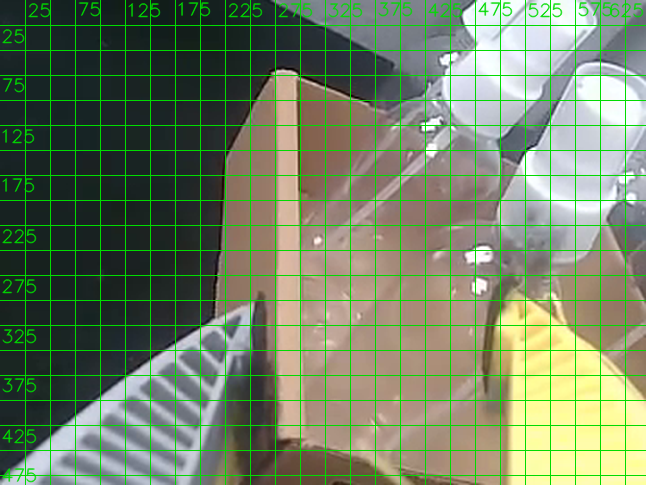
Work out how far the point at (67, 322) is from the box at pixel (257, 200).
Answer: Somewhere around 6.7 cm.
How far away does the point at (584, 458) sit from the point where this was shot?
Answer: Around 9.9 cm.
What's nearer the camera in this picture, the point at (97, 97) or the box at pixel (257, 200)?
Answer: The box at pixel (257, 200), it seems.
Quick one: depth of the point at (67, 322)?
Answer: Its depth is about 24.7 cm.
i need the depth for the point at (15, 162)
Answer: It's about 27.6 cm away.
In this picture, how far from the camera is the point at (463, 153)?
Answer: 22.4 cm, roughly.
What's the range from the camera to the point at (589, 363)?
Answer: Roughly 11.7 cm from the viewpoint.
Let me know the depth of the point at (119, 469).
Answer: It's about 9.5 cm away.
